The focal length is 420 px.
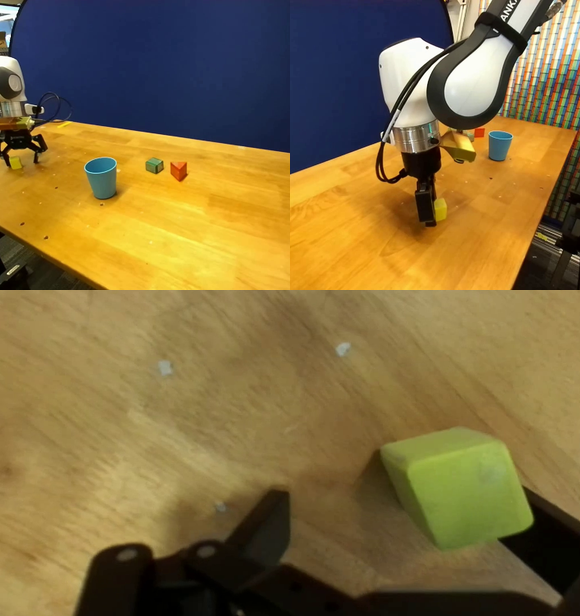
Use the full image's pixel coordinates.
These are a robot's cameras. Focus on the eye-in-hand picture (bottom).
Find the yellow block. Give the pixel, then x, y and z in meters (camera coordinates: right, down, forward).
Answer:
(466, 495), at (0.051, 0.012, 0.116)

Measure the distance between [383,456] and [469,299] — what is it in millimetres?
62

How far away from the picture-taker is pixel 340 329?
143mm

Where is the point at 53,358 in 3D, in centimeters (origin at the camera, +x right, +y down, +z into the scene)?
(-8.0, -3.2, 14.8)

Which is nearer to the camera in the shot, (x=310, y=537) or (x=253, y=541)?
(x=253, y=541)

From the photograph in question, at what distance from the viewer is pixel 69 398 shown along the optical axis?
150 mm

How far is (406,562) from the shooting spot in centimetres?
15.7

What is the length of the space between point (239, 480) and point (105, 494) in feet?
0.159

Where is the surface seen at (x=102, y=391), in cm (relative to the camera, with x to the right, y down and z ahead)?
(-6.4, -2.1, 14.9)

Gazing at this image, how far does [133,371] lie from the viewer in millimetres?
148

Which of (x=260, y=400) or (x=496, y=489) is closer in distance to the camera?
(x=496, y=489)

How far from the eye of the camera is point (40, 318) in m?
0.143

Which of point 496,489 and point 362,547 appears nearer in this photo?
point 496,489

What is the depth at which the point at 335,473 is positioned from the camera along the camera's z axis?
0.152 metres

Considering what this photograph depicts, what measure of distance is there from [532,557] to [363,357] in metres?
0.088

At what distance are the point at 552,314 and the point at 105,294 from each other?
15.1 centimetres

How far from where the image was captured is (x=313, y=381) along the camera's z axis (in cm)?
14.6

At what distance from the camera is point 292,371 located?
0.480ft
